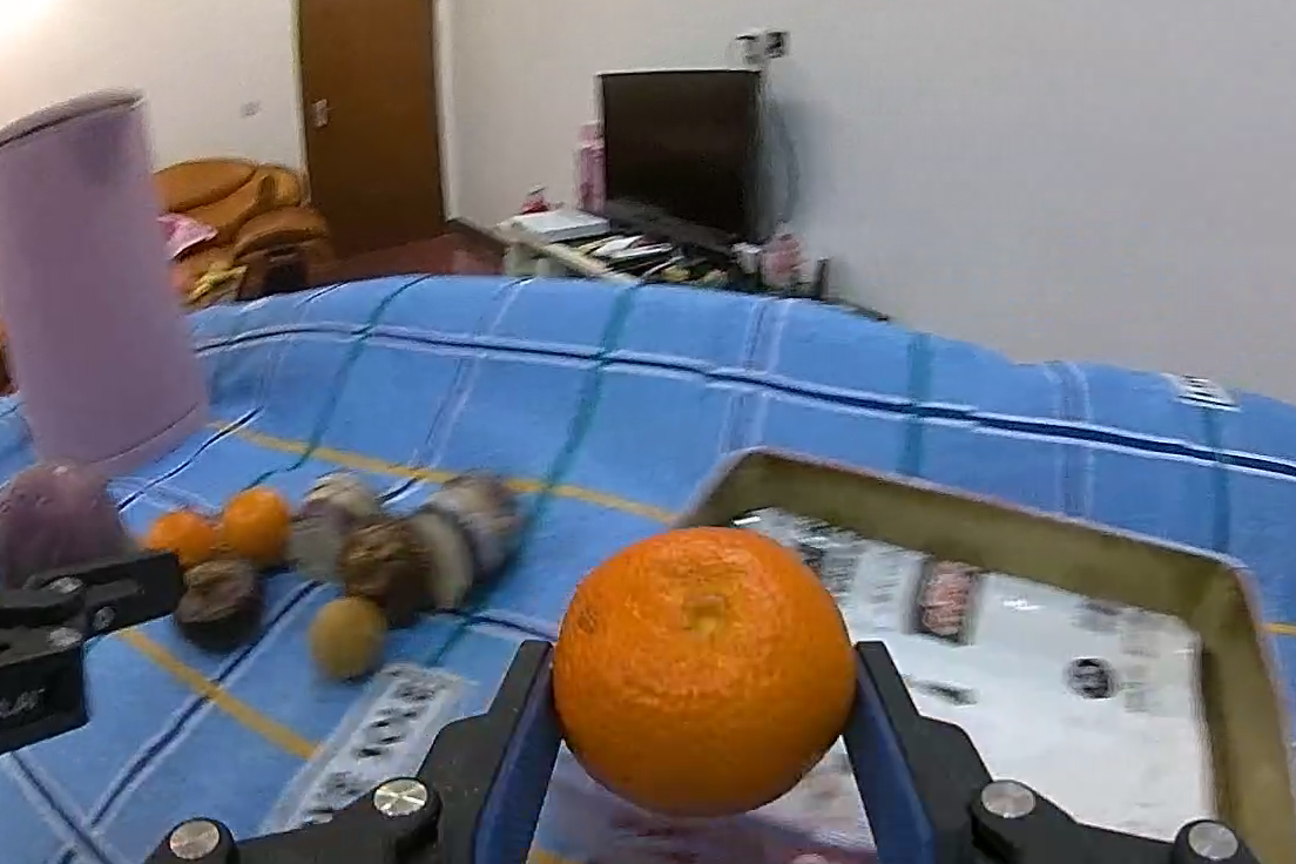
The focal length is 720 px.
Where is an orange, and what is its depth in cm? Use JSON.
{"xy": [704, 673], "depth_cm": 9.5}
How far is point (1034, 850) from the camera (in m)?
0.064
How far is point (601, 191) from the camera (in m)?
2.268
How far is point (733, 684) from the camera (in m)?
0.094
